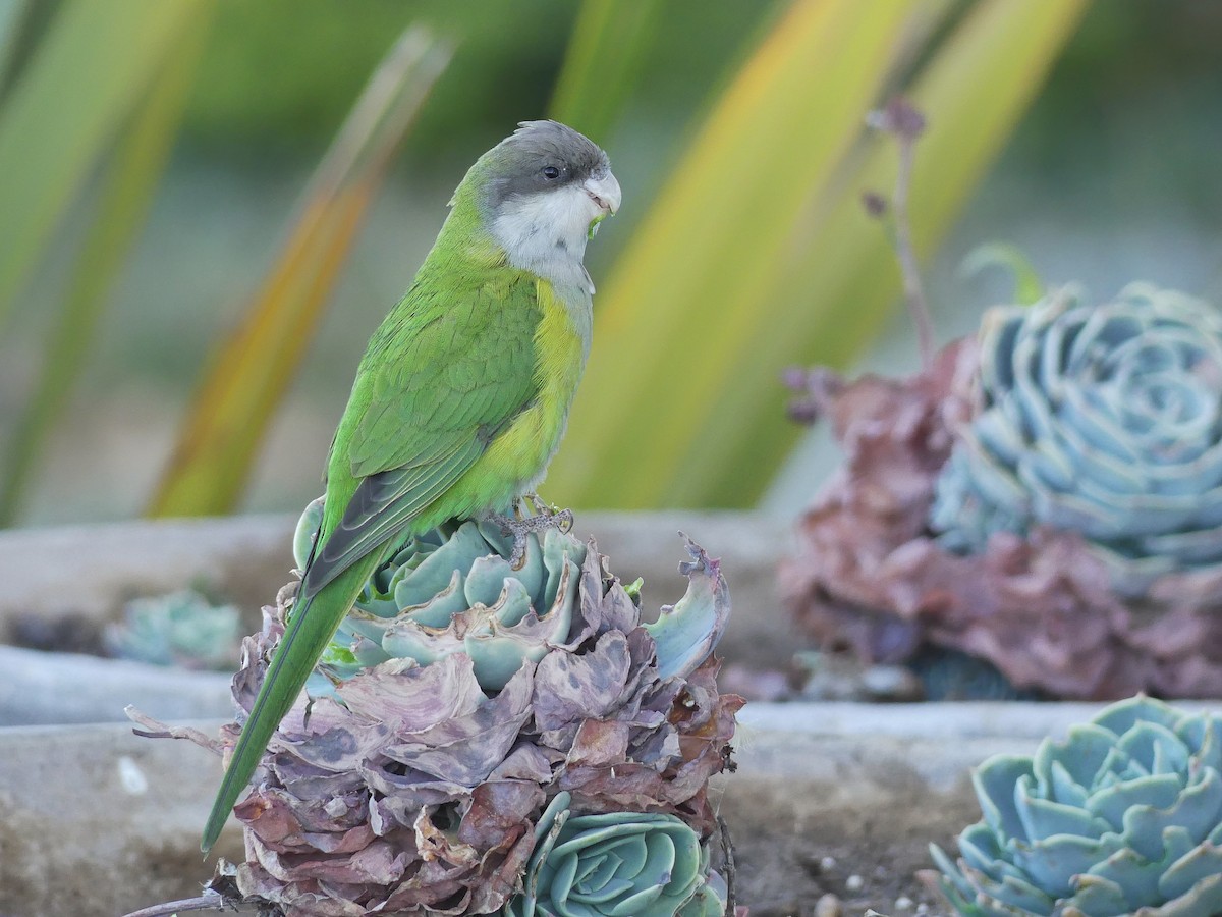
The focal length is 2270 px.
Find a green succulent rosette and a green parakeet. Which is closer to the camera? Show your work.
Green succulent rosette: pixel (454, 600), depth ≈ 60.7 cm
Green parakeet: pixel (450, 390), depth ≈ 72.8 cm
Compare the depths: 60.7 < 72.8
Closer: green succulent rosette
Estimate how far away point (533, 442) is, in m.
0.75
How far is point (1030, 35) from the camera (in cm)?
106.2
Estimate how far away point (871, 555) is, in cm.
90.4
